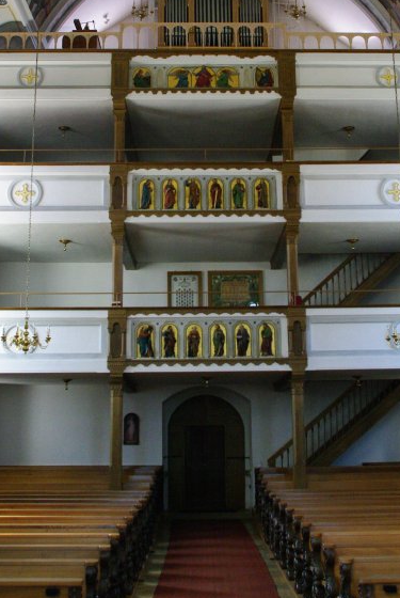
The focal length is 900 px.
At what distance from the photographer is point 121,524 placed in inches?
374

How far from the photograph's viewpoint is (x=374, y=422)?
18.9m

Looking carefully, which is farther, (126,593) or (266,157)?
(266,157)

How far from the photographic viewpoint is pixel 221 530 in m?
17.3

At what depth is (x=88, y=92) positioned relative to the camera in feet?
54.2

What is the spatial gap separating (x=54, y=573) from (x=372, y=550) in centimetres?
261

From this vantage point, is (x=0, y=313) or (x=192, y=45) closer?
(x=0, y=313)

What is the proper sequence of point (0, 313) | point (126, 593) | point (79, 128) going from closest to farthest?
point (126, 593), point (0, 313), point (79, 128)

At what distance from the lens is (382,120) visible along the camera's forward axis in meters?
17.7

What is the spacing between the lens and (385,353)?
50.9ft

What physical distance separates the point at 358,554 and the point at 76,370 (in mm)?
8947

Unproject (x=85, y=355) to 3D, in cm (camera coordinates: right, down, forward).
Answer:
(-194, 94, 1549)

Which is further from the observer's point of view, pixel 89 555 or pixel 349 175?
pixel 349 175

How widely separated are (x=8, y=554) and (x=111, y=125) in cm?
1206

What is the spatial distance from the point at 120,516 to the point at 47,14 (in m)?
11.9

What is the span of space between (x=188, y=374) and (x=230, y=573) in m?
4.64

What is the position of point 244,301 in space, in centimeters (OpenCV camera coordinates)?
(97, 5, 1948)

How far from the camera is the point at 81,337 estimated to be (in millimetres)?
15511

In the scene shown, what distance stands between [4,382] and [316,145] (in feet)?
27.1

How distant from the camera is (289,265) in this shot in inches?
633

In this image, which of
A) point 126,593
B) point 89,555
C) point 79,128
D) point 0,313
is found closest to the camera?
point 89,555

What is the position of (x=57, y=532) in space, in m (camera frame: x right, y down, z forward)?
(-1.34, 2.17, 8.66)

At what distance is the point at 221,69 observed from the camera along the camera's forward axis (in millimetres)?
16704
